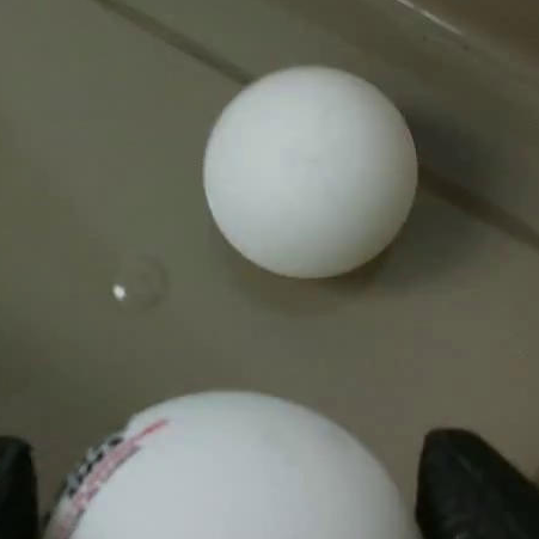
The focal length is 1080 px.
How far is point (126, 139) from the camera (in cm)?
23.1
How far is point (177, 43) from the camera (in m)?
0.238
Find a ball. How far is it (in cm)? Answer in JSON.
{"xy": [231, 536], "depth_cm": 9.2}
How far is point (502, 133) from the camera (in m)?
0.227
